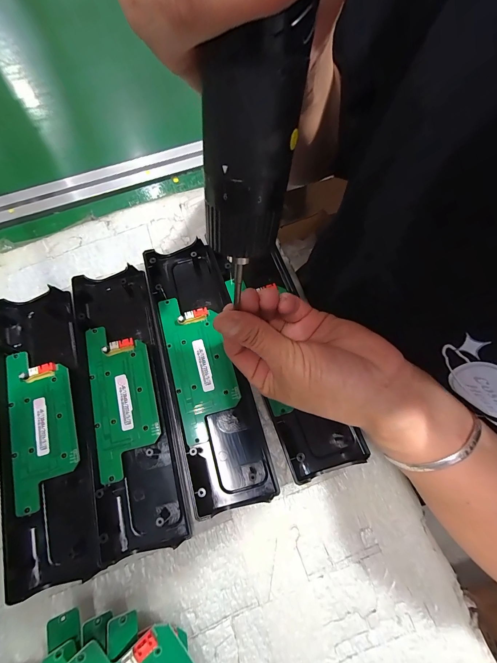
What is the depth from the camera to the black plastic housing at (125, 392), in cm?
24.7
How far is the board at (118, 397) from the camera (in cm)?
24.5
